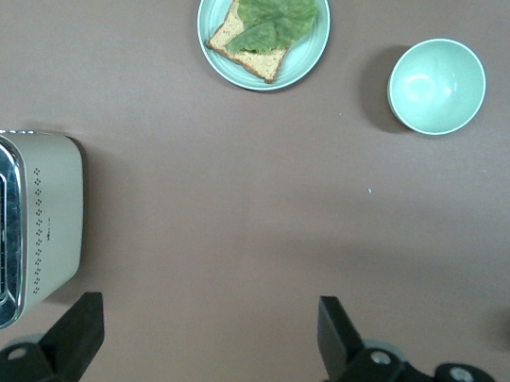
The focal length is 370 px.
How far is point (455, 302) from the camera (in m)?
0.61
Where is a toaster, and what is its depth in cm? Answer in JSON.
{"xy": [11, 182], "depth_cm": 43.2}
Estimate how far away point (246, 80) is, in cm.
57.3
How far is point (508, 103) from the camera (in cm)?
57.0
